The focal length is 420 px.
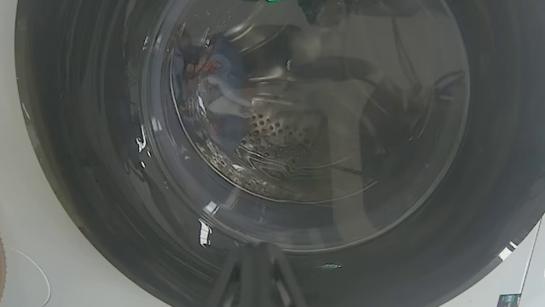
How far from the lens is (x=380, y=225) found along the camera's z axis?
0.407 m

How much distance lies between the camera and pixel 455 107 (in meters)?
0.369

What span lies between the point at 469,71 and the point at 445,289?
8.11 inches

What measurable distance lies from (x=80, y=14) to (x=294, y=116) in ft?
0.677

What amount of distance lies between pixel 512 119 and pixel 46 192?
1.529 ft

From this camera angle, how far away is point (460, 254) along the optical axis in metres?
0.383

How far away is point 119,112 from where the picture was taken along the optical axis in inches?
14.69

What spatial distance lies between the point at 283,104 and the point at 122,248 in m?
0.212

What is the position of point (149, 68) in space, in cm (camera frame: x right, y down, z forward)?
(-11.1, -7.6, 37.7)

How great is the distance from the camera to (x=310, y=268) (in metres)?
0.421

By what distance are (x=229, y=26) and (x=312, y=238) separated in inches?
8.85

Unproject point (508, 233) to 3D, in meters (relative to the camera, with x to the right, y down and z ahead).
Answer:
(0.212, 0.072, 0.366)

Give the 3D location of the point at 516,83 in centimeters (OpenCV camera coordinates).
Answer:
(19.4, -5.5, 33.0)

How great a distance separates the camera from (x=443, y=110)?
37.5 cm

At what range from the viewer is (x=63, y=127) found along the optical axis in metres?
0.363

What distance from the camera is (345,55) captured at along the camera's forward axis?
14.96 inches

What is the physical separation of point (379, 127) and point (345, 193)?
0.074m

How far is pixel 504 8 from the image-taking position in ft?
1.033

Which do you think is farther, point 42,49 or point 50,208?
point 50,208
